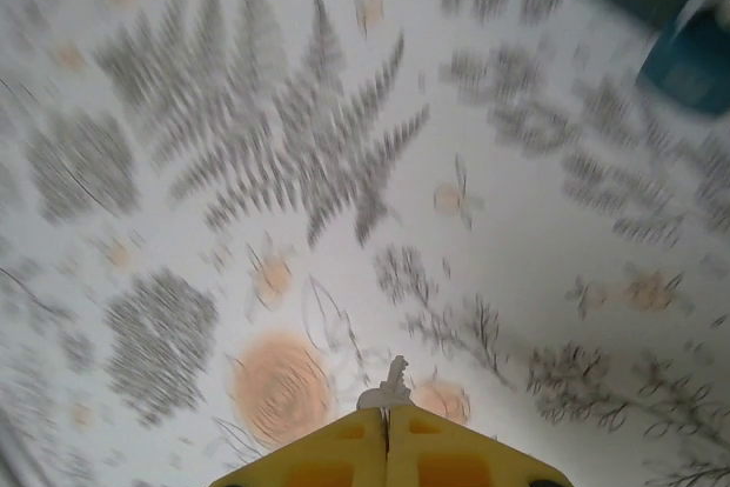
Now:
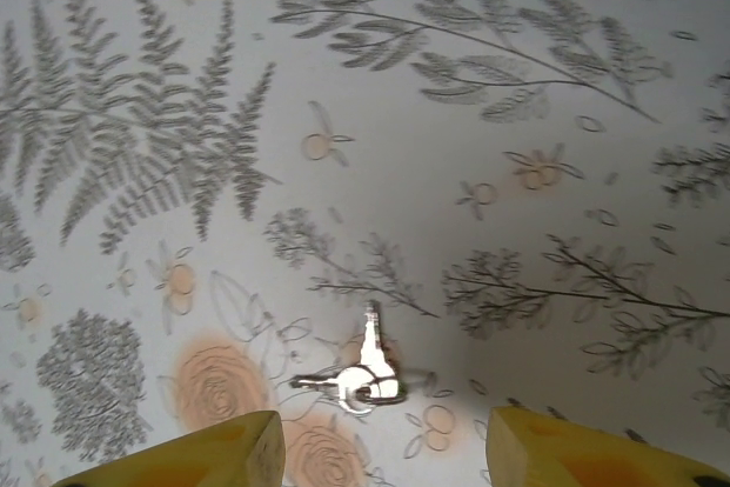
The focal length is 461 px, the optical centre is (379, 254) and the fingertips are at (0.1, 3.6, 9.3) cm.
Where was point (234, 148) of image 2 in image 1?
[366, 173]
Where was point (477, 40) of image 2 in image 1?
[630, 159]
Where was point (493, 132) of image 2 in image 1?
[618, 244]
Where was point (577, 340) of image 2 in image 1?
[642, 453]
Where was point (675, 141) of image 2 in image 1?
out of view
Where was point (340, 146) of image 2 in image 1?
[469, 206]
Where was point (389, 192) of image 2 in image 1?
[504, 263]
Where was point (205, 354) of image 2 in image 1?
[278, 350]
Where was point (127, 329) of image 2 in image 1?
[208, 303]
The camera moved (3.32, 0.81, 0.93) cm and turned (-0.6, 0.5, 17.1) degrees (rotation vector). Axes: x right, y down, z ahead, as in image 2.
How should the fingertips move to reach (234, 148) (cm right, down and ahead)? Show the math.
Same point in image 1: (366, 173)
Lens distortion: small
With the camera's turn undone = (366, 173) rotated by (0.6, -0.5, -17.1) degrees = (338, 176)
Shift in x = 338 - 234 = 104 px
Pixels from centre = 338 - 379 = -41 px
Depth = (focal length * move right - pixels from centre * move ahead) / shift = (461 * 3.32 - (-41) * 0.93) / 104 = (1530.52 - (-38.13)) / 104 = 1568.65 / 104 = 15.1 cm
Right of the camera = (x - centre x) * depth / focal length = (234 - 379) * 15.1 / 461 = -4.7 cm
Down from the camera = (y - centre y) * depth / focal length = (148 - 254) * 15.1 / 461 = -3.5 cm
From the fingertips = (right, down, depth) - fingertips = (-4.7, -3.5, 15.1) - (0.1, 3.6, 9.3) = (-4.8, -7.1, 5.8) cm
Would the fingertips close on that exact spot? no
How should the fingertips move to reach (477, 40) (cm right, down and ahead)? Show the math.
Same point in image 1: (630, 159)
Lens distortion: small
With the camera's turn undone = (630, 159) rotated by (0.6, -0.5, -17.1) degrees = (586, 85)
Shift in x = 586 - 477 = 109 px
Pixels from centre = 586 - 379 = 207 px
Depth = (focal length * move right - pixels from centre * move ahead) / shift = (461 * 3.32 - 207 * 0.93) / 109 = (1530.52 - 192.51) / 109 = 1338.01 / 109 = 12.3 cm
Right of the camera = (x - centre x) * depth / focal length = (477 - 379) * 12.3 / 461 = 2.6 cm
Down from the camera = (y - centre y) * depth / focal length = (40 - 254) * 12.3 / 461 = -5.7 cm
From the fingertips = (right, down, depth) - fingertips = (2.6, -5.7, 12.3) - (0.1, 3.6, 9.3) = (2.5, -9.3, 3.0) cm
Would the fingertips close on that exact spot? no
